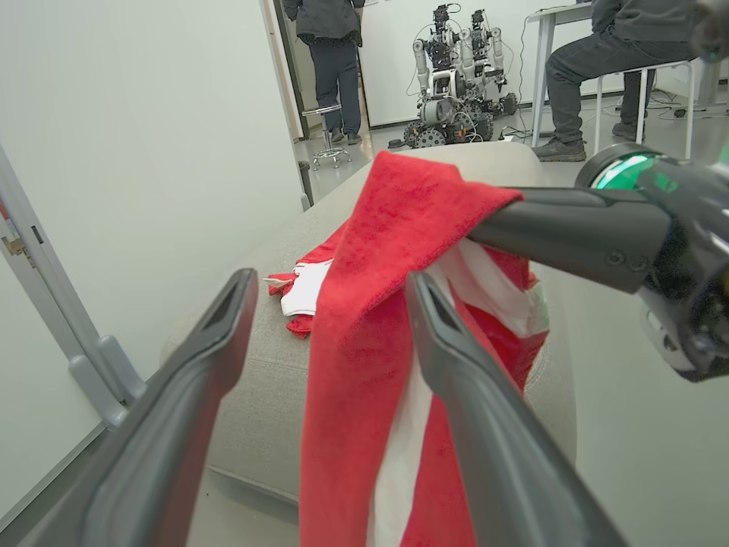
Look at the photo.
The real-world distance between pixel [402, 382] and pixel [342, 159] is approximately three thousand two hundred four millimetres.
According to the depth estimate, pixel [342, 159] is three thousand one hundred sixty-five millimetres from the camera.
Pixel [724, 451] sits six hundred twenty-four millimetres from the camera.
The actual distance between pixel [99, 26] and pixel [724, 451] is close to one thousand three hundred eighty-six millimetres.
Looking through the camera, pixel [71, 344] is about six hundred seventy-six millimetres away.
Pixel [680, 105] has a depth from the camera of two thousand four hundred twenty-two millimetres.
